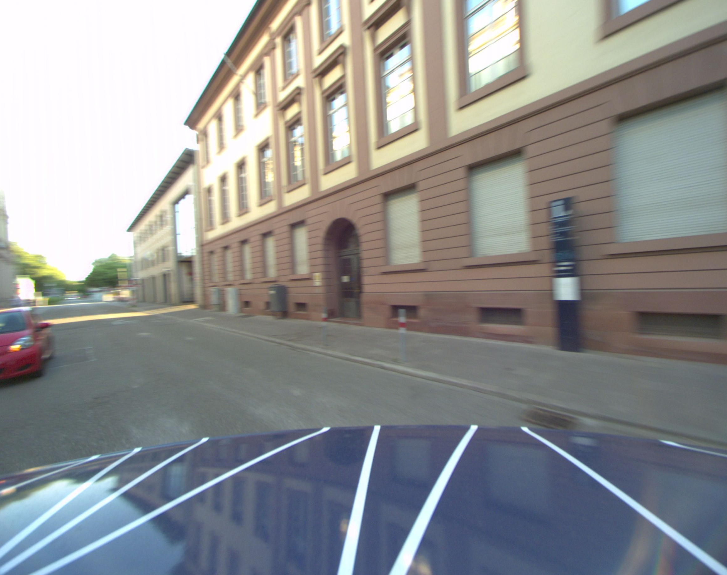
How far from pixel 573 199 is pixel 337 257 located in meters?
7.79

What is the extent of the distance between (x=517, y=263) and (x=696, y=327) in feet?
8.90

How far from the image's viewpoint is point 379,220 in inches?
333

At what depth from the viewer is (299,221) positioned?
460 inches

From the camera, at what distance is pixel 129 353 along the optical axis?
8.51 metres

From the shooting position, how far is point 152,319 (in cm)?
1864

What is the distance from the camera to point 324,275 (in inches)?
426

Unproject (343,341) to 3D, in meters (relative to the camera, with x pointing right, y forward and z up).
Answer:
(-0.54, 8.11, -1.51)

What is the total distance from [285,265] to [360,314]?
4512 millimetres

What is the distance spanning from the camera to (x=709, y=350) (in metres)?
4.01

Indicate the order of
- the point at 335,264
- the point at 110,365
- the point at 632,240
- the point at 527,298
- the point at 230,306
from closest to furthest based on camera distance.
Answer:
1. the point at 632,240
2. the point at 527,298
3. the point at 110,365
4. the point at 335,264
5. the point at 230,306

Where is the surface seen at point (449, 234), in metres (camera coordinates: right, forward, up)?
(2.09, 6.83, 1.30)

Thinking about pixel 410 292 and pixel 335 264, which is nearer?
pixel 410 292

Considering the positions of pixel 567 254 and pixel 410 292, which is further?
pixel 410 292

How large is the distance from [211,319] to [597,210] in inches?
667

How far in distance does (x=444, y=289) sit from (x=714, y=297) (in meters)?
4.40

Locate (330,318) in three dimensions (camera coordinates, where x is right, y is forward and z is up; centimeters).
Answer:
(-123, 1092, -117)

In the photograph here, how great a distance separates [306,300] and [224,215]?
1058 centimetres

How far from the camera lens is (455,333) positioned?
681 cm

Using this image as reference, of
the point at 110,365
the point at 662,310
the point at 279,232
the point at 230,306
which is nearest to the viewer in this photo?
the point at 662,310

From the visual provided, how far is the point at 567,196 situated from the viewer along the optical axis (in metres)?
5.08

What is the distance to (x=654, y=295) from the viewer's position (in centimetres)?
433

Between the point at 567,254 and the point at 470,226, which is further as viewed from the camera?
the point at 470,226
